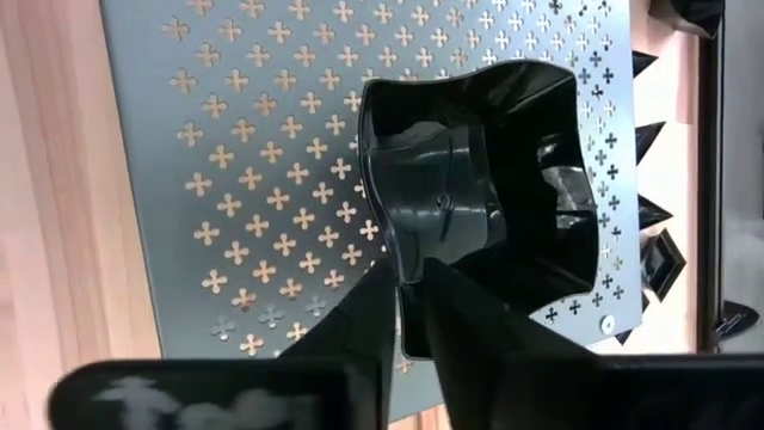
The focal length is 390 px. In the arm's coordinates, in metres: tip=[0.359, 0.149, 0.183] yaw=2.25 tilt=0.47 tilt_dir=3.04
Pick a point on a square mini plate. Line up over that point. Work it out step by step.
Square mini plate: at (501, 204)
Going straight down, the gripper lands at: (366, 256)
Offset right in the image ≈ 0.043 m
Offset up in the image ≈ 0.020 m
Image right, in the arm's axes = (cos(yaw), sin(yaw)) = (cos(2.25), sin(2.25)) = (-0.628, 0.778)
Image up, in the arm's axes = (-sin(yaw), cos(yaw)) = (-0.778, -0.628)
Move = offset right * image right + offset up * image up = 0.043 * (-0.628, 0.778) + 0.020 * (-0.778, -0.628) = (-0.043, 0.021) m
Target = tip + move = (0.359, 0.149) + (-0.043, 0.021) = (0.316, 0.170) m
Distance to move = sqrt((-0.043)^2 + 0.021^2) = 0.048 m
Lined up before moving (within 0.02 m)? 0.048 >= 0.02, so no
